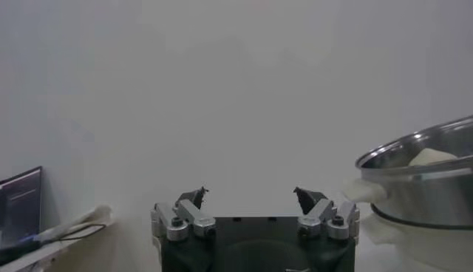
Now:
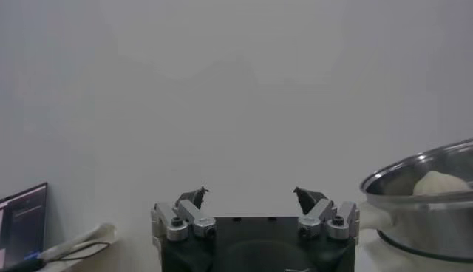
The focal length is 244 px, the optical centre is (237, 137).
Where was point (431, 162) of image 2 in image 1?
[426, 141]
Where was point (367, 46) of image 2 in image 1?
[365, 26]
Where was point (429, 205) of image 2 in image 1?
[422, 175]
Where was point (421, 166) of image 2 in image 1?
[416, 145]
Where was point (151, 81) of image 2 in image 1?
[146, 63]
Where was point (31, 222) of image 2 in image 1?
[26, 205]
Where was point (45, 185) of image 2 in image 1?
[39, 168]
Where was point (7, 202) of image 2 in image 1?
[1, 185]
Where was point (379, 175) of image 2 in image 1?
[375, 153]
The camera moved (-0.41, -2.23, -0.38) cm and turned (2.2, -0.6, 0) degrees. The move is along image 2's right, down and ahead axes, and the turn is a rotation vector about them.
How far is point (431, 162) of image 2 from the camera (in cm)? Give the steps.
Match in image 1: (426, 141)
Lens distortion: small
With the camera's turn undone = (426, 141) rotated by (-2.2, 0.6, 0) degrees = (430, 150)
Disparity in y = 150 − 162 = -12 px
Pixels from centre = 150 − 137 = 13 px
Depth = (focal length × move down − pixels from centre × move ahead) ÷ disparity = (244 × (-2.23) − 13 × (-0.38)) ÷ (-12) = (-544.12 − (-4.94)) ÷ (-12) = -539.18 ÷ (-12) = 44.9 cm
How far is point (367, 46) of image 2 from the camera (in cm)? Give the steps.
Match in image 1: (365, 26)
Lens distortion: small
With the camera's turn undone = (365, 26) rotated by (-2.2, 0.6, 0) degrees = (366, 37)
Disparity in y = 37 − 46 = -9 px, too small to triangulate
Estimated depth ≈ 64.1 cm
